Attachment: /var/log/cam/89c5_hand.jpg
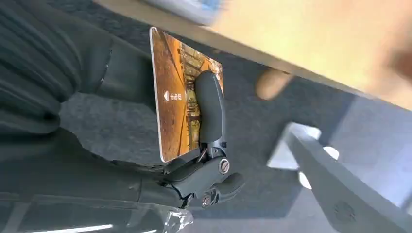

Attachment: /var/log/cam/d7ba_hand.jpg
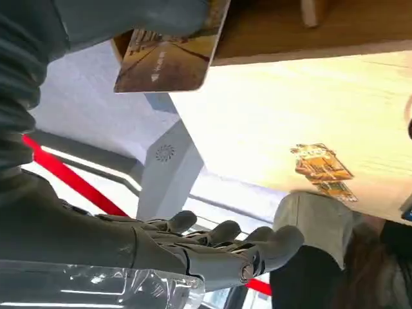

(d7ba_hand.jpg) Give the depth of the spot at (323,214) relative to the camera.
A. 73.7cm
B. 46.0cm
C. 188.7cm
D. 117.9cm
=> B
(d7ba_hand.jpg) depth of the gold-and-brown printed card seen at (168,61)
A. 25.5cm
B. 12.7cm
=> B
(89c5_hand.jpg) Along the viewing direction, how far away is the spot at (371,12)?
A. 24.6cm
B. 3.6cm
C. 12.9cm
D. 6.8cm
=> A
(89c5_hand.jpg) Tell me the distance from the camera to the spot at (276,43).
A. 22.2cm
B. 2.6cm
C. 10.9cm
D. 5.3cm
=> A
